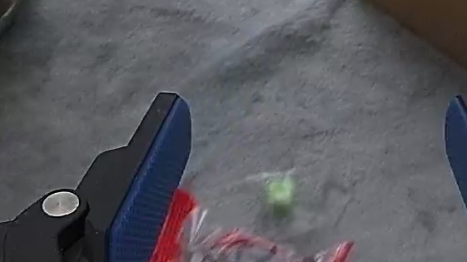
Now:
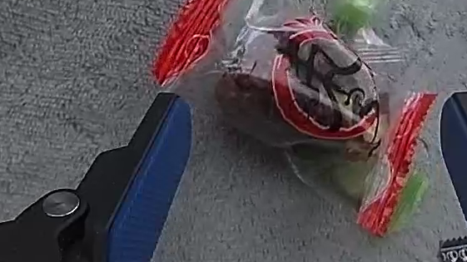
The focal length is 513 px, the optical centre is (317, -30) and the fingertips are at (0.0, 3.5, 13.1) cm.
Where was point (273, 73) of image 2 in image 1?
out of view
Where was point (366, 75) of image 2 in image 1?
[281, 256]
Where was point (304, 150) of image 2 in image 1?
out of view
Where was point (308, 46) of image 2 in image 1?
[233, 252]
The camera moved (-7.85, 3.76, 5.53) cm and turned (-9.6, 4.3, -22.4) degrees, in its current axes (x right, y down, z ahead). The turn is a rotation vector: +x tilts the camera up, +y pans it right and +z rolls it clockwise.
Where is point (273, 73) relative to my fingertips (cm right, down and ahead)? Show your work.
Match in image 1: out of view, so can't triangulate
Estimated depth ≈ 12.6 cm
Right of the camera = (x − centre x) × depth / focal length = (273 − 317) × 12.6 / 513 = -1.1 cm
Down from the camera = (y − centre y) × depth / focal length = (73 − (-30)) × 12.6 / 513 = 2.5 cm
Offset = (right, down, depth) − fingertips = (-1.1, 2.5, 12.6) − (0.0, 3.5, 13.1) = (-1.1, -1.0, -0.5) cm
Between the fingers? yes
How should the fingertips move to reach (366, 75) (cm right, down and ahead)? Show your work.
Match in image 1: (281, 256)
Lens distortion: too large to triangulate
Estimated depth ≈ 14.1 cm
Right of the camera = (x − centre x) × depth / focal length = (366 − 317) × 14.1 / 513 = 1.3 cm
Down from the camera = (y − centre y) × depth / focal length = (75 − (-30)) × 14.1 / 513 = 2.9 cm
Offset = (right, down, depth) − fingertips = (1.3, 2.9, 14.1) − (0.0, 3.5, 13.1) = (1.3, -0.6, 1.0) cm
Between the fingers? maybe
